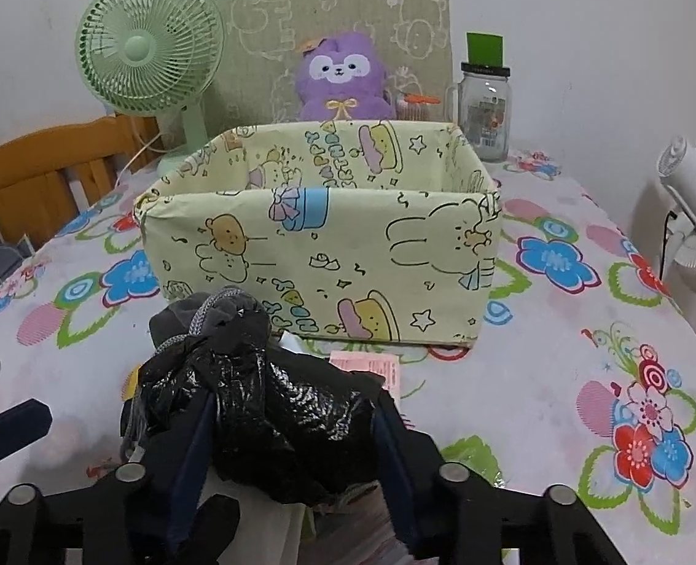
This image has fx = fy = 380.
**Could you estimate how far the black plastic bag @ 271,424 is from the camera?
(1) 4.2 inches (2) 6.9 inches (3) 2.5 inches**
(1) 4.2 inches

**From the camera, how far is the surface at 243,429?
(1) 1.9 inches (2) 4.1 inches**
(2) 4.1 inches

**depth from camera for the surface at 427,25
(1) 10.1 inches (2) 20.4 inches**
(2) 20.4 inches

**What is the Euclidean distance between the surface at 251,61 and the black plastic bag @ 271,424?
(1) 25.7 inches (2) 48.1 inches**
(1) 25.7 inches

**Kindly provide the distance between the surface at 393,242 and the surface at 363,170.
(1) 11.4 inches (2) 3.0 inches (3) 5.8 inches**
(3) 5.8 inches

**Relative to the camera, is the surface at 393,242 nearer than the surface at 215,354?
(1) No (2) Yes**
(1) No

